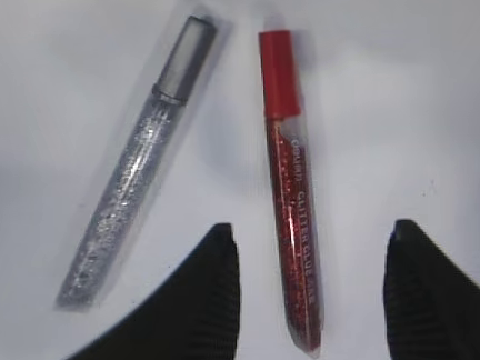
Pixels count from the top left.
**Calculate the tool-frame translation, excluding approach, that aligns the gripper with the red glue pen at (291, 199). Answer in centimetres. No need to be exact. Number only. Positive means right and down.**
-1, 4

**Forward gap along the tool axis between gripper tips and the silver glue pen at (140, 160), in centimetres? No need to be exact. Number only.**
8

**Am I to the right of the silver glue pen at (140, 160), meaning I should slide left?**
Yes.

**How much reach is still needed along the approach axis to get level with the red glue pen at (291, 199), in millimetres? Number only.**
75

